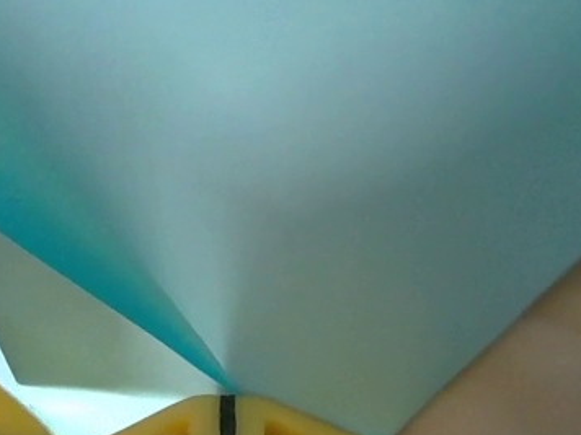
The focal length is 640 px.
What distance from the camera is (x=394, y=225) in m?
0.068

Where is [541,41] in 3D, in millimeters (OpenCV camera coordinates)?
(20, -14, 53)

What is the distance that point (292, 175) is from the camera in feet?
0.239

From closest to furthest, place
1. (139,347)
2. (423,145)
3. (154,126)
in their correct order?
(423,145)
(154,126)
(139,347)

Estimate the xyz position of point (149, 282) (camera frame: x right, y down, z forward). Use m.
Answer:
(-0.021, 0.010, 0.096)

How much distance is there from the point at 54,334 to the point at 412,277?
0.080 m

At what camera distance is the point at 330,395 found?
0.082 m

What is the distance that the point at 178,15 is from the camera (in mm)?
74

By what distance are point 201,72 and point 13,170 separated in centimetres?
5.1

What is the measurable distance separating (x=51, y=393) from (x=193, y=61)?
0.088 meters

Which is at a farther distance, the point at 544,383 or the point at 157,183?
the point at 157,183

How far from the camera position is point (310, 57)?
0.217 ft

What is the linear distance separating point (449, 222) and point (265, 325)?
3.1 centimetres

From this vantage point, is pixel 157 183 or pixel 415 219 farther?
pixel 157 183

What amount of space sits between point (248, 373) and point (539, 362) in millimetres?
40

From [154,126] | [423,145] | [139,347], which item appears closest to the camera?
[423,145]

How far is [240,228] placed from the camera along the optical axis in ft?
0.265

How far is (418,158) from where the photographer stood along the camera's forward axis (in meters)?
0.063

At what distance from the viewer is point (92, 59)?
8.6cm

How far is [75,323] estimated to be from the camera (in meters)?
0.114

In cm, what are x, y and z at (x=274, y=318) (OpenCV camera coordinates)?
(-0.2, 1.3, 8.3)
